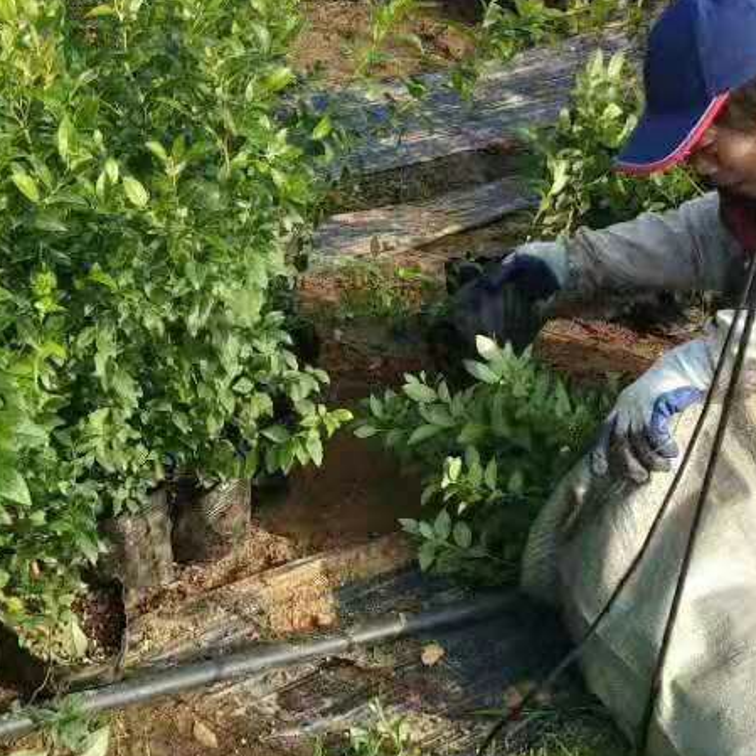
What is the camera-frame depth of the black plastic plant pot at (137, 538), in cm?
341.2
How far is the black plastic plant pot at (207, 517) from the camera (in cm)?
353.3
